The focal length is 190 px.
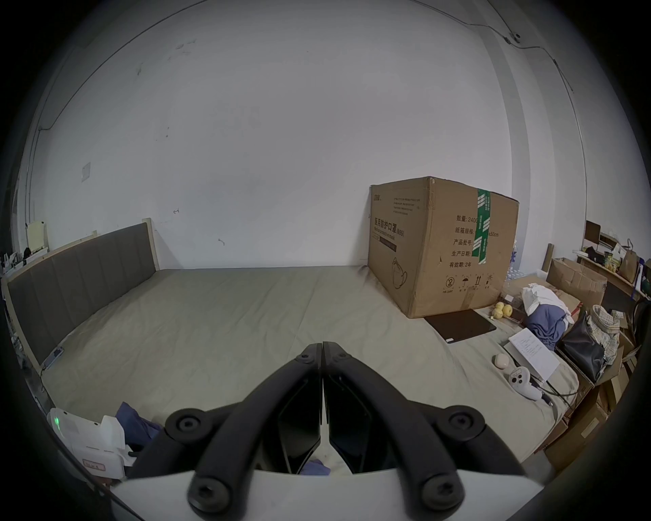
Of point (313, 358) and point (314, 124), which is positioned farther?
point (314, 124)

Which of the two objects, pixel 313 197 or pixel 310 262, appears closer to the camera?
pixel 313 197

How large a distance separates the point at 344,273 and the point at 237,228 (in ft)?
2.28

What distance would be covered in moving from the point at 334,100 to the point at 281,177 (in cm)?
57.8

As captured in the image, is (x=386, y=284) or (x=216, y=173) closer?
(x=386, y=284)

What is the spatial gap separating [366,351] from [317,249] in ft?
2.50

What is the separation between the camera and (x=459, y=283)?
0.62 meters

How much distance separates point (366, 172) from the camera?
3.441 feet

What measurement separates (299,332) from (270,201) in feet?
2.56

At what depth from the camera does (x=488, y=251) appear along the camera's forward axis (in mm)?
585

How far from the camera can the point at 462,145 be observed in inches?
39.24

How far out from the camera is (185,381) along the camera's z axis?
33.8 centimetres

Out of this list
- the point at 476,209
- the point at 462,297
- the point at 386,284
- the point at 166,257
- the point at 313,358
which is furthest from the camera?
the point at 166,257

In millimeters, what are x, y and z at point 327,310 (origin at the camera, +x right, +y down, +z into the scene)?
(7, 186, 704)

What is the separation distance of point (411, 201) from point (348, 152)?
59.0 centimetres

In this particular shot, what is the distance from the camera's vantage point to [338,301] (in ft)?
2.54

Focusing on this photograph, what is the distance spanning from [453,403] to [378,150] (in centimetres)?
122.0

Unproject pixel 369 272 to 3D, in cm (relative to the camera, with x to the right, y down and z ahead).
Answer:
(25.1, 6.5, 108.4)

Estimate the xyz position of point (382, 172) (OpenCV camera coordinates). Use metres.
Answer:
(0.342, -0.533, 1.055)

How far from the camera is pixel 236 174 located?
3.222ft

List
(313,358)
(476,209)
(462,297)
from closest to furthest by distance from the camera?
(313,358)
(476,209)
(462,297)

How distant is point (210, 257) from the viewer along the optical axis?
1115mm

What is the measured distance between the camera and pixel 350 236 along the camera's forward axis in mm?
1164
